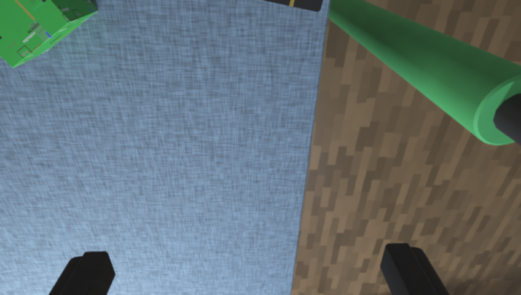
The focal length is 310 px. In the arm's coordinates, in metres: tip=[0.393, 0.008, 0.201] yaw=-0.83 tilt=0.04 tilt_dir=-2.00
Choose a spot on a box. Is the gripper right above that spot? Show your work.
Box: pixel (38, 26)
Where the gripper would land: (246, 57)
Offset right in the image ≈ -0.167 m
Offset up in the image ≈ 0.046 m
Image right, in the arm's axes = (cos(yaw), sin(yaw)) = (cos(-0.83), sin(-0.83)) = (0.675, -0.738)
Image up, in the arm's axes = (-sin(yaw), cos(yaw)) = (0.738, 0.675)
Move = offset right × image right + offset up × image up = -0.167 × (0.675, -0.738) + 0.046 × (0.738, 0.675) = (-0.079, 0.154) m
Target = tip + move = (0.393, 0.008) + (-0.079, 0.154) = (0.314, 0.162) m
Length of the move = √((-0.079)² + 0.154²) = 0.173 m
Lined up (within 0.02 m)? 0.173 ≥ 0.02, so no
